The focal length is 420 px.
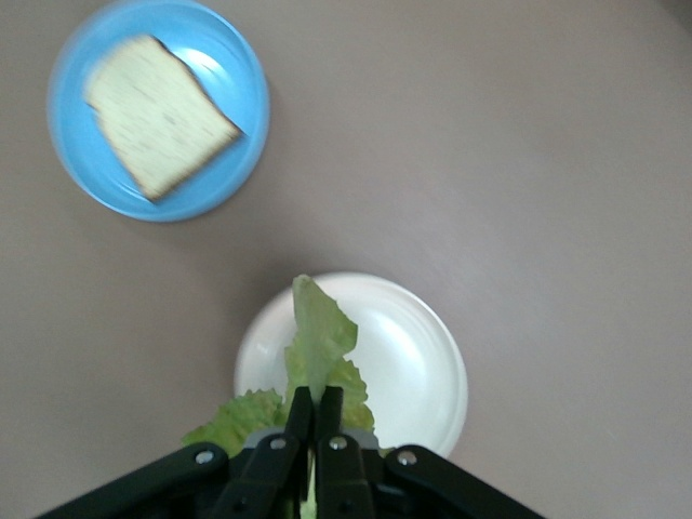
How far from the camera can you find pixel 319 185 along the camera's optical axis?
38.8 cm

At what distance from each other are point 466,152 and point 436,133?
33mm

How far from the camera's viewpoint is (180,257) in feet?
1.302

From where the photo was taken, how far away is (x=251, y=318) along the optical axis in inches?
15.47

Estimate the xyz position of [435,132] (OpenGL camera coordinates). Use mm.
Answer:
(79, 118, -382)

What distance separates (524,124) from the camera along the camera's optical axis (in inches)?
14.83

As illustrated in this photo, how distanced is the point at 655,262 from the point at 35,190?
587 millimetres

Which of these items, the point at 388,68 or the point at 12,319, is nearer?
the point at 388,68

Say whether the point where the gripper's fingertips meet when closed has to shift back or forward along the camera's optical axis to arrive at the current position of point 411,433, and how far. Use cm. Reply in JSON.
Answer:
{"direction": "forward", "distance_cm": 21.3}

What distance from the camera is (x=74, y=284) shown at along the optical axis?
0.404m

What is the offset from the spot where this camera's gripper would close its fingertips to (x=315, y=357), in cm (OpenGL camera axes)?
(-0.2, 2.2, 0.1)

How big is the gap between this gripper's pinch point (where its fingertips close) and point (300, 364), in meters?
0.021

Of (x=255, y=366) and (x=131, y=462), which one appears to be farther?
(x=131, y=462)

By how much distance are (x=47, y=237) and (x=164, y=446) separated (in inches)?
9.19

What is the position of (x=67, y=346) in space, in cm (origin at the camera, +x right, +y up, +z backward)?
(-27.5, -8.3, -40.5)

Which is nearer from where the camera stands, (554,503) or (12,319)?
(554,503)

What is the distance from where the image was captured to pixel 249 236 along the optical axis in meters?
0.393

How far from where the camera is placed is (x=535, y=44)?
0.375 metres

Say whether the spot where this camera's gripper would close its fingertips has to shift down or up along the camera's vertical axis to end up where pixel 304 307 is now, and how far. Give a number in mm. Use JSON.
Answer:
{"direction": "up", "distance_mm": 41}

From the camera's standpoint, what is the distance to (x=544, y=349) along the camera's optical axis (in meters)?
0.377

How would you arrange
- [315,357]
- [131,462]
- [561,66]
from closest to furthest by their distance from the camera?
[315,357] → [561,66] → [131,462]

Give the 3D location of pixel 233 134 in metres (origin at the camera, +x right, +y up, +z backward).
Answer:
(-0.104, 0.114, -0.376)

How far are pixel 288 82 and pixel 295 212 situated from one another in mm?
121

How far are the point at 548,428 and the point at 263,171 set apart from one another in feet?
1.157

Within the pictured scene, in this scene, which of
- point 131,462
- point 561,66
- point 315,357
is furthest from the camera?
point 131,462

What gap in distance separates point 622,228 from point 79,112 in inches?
19.81

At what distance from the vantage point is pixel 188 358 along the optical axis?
1.303 feet
